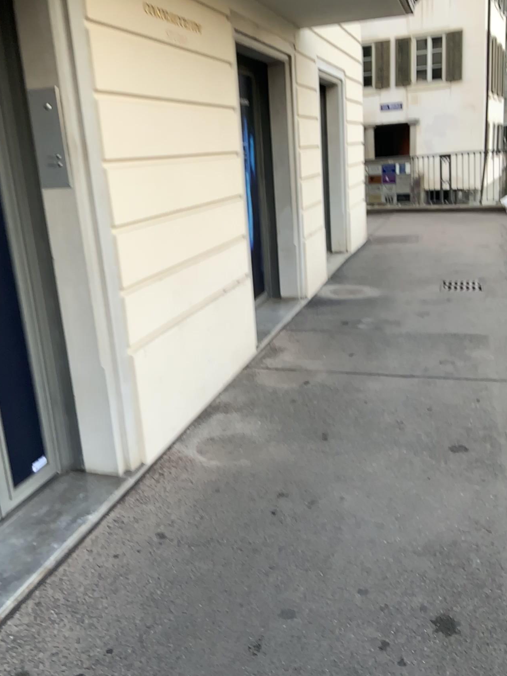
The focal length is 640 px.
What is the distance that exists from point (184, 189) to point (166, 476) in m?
1.51

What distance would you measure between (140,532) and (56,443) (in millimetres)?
671

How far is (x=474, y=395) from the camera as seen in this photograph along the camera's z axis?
3.58m

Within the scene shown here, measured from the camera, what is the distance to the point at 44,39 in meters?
2.46

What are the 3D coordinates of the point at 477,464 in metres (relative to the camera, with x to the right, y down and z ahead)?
(1.00, 0.56, 2.85)

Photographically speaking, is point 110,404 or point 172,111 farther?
point 172,111

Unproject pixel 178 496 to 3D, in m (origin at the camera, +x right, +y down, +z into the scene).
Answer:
(-0.32, 0.68, 2.75)

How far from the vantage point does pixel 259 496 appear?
2.71 meters

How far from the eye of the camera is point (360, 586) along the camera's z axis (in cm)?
214

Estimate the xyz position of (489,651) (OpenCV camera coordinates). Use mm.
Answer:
(672, 895, 1836)

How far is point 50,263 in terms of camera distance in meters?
2.76

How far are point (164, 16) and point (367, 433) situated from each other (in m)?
2.31

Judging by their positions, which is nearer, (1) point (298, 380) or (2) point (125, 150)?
(2) point (125, 150)

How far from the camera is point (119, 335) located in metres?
2.86

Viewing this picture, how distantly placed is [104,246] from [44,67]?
0.73m

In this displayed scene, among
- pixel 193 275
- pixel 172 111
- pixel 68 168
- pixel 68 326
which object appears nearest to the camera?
pixel 68 168

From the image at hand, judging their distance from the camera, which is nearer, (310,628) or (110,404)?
(310,628)

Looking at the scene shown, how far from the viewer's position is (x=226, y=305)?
4.11m

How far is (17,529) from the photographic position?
8.31ft

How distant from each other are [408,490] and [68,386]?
1558 millimetres

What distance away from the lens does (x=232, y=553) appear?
2.34m

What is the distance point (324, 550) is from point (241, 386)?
5.70 ft

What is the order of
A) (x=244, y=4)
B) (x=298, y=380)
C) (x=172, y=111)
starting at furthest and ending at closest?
(x=244, y=4), (x=298, y=380), (x=172, y=111)
